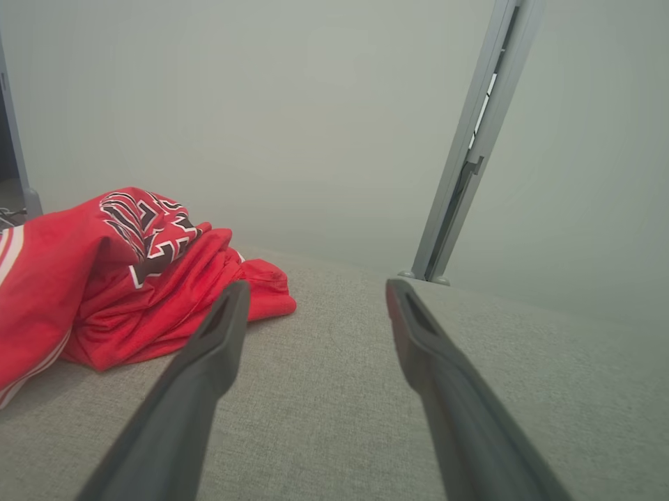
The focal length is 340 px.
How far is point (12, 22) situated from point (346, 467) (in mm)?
998

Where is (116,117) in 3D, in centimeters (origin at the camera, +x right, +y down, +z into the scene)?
(-45.6, -27.9, 70.3)

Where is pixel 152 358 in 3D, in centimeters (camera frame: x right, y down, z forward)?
(-13.6, 8.1, 24.7)

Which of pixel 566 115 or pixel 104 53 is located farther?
pixel 104 53

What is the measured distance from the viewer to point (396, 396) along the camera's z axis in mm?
250

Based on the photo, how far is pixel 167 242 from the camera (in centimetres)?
26.2

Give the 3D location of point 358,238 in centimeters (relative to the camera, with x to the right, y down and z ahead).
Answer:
(5.0, -2.5, 73.3)

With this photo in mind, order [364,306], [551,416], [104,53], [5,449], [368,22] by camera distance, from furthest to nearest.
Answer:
1. [104,53]
2. [368,22]
3. [364,306]
4. [551,416]
5. [5,449]

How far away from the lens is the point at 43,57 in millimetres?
673

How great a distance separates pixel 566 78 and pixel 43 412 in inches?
30.29

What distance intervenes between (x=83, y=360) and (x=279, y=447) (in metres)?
0.150

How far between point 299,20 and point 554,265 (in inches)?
25.87

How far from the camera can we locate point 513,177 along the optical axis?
2.105 feet

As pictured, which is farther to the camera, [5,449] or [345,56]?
[345,56]

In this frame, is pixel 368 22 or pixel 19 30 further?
pixel 19 30

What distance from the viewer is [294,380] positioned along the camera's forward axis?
24.9 cm

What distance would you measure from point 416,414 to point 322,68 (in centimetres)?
57.6

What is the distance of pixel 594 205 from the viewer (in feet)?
2.073

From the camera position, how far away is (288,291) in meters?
0.332

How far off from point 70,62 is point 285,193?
0.508 meters

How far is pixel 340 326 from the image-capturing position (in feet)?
1.043

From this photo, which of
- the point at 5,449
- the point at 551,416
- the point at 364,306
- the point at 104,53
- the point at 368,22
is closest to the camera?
the point at 5,449

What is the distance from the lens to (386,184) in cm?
67.8
